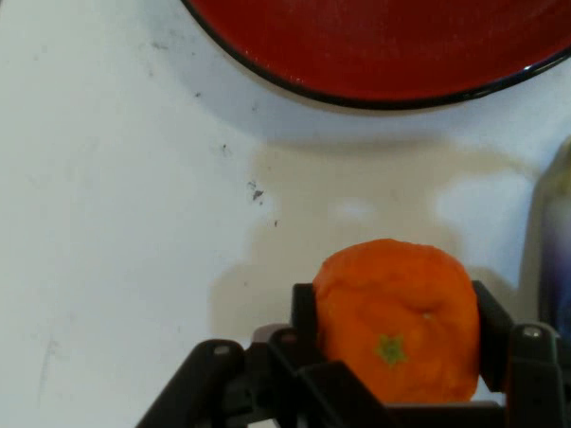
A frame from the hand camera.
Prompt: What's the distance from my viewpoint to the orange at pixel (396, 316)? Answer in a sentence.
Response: The orange at pixel (396, 316) appears at a camera distance of 6.0 in.

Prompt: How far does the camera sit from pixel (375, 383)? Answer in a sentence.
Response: In this image, the depth of pixel (375, 383) is roughly 5.7 in.

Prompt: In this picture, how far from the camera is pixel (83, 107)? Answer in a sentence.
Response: Pixel (83, 107) appears at a camera distance of 12.6 in.

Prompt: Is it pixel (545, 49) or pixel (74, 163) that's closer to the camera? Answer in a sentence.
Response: In the depth comparison of pixel (545, 49) and pixel (74, 163), the closer one is pixel (545, 49).

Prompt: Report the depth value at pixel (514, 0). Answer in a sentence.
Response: Measured from the camera, pixel (514, 0) is 10.0 in away.

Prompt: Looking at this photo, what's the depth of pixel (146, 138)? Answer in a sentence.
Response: From the lens, pixel (146, 138) is about 12.2 in away.

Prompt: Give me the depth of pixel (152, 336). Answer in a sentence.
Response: Looking through the camera, pixel (152, 336) is about 12.4 in away.

